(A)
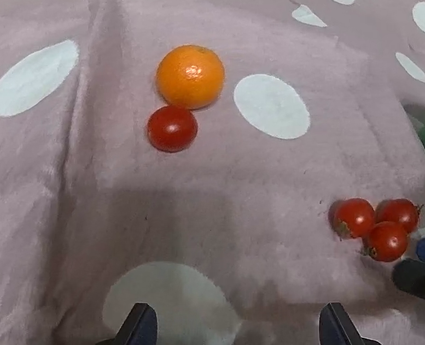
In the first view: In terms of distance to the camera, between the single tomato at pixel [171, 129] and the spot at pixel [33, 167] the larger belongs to the single tomato at pixel [171, 129].
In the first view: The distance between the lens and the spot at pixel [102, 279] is 14.7 cm.
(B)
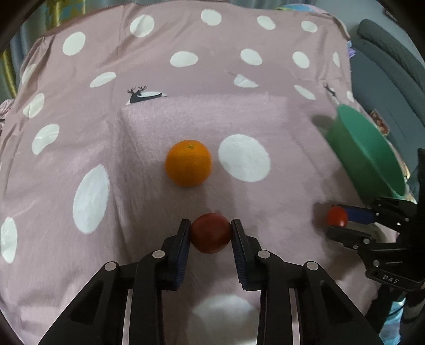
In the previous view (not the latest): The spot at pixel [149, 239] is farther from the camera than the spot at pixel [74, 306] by 5.3 cm.
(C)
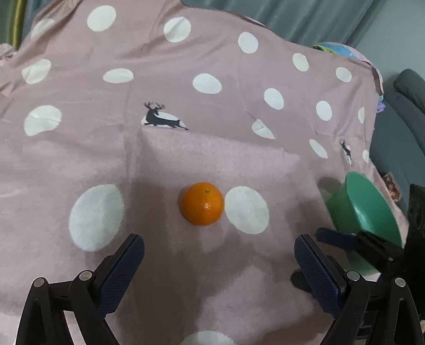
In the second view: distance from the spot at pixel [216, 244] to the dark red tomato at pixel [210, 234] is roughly 0.8 cm
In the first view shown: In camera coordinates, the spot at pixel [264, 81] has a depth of 28.7 cm.
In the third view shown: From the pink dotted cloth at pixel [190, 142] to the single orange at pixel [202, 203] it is 9.8 cm.
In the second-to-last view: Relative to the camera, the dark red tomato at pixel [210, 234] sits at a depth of 10.4 cm.
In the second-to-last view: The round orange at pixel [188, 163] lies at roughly 14.4 cm from the camera.
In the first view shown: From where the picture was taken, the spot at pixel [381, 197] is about 24.1 cm away.
